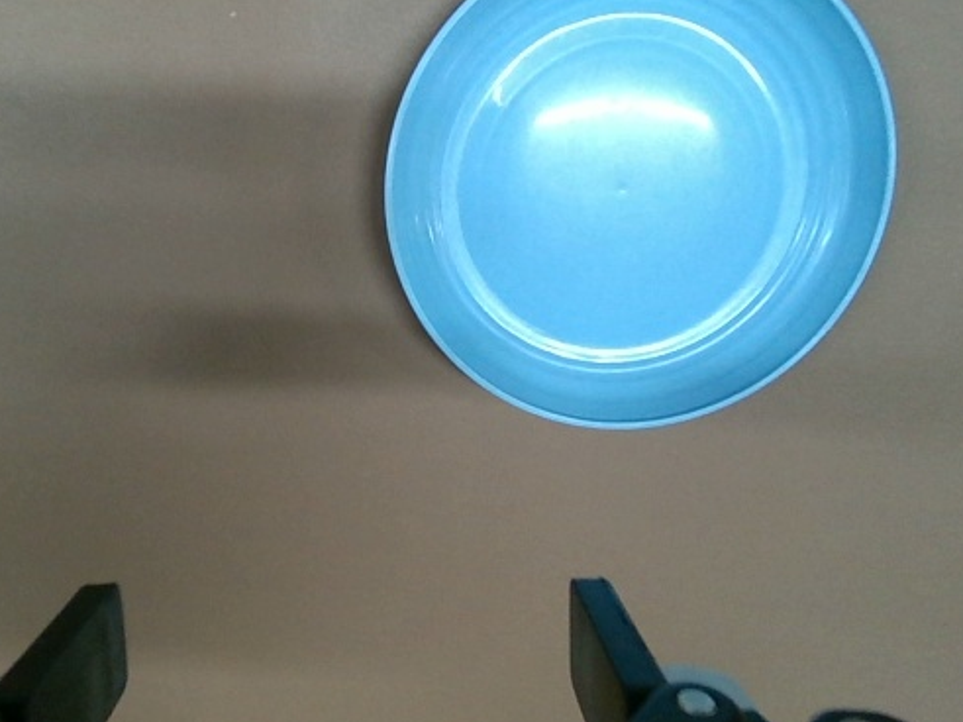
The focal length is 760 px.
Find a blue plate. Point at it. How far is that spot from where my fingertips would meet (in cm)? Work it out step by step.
Where the fingertips would meet: pixel (348, 591), depth ~ 16.4 cm
Blue plate: pixel (640, 173), depth ~ 30.9 cm
Ahead = object depth - fingertip depth = 30.9 - 16.4 = 14.5 cm
Right of the fingertips ~ 10.9 cm
Down from the fingertips ~ -11.7 cm
Distance = sqrt(ahead**2 + right**2 + down**2) = sqrt(14.5**2 + 10.9**2 + (-11.7)**2) = 21.6 cm
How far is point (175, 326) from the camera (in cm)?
33.7
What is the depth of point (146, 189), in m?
0.32
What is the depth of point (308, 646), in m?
0.38
